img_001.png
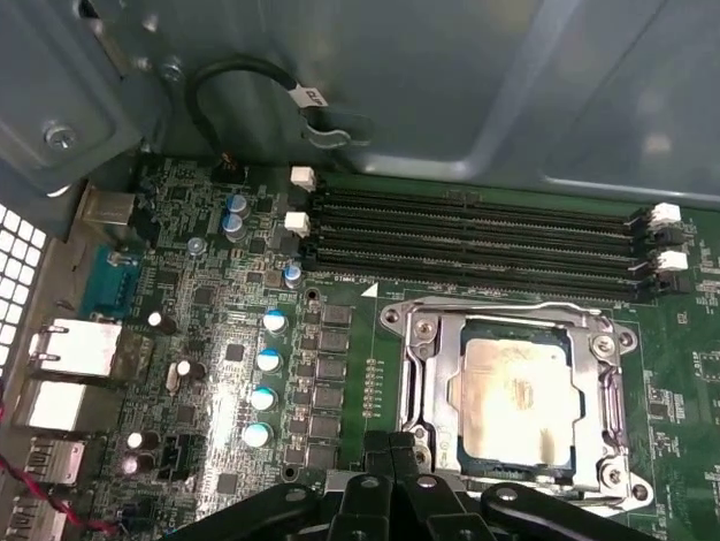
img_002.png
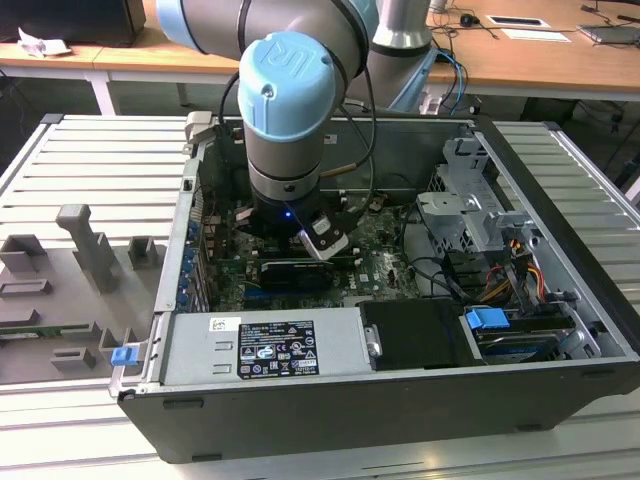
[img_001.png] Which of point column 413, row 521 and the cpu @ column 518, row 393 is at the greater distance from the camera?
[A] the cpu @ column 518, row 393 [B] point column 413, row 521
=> A
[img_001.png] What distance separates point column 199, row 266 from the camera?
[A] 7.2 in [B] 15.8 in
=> A
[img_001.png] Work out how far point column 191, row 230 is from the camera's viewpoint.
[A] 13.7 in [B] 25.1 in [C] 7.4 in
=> C
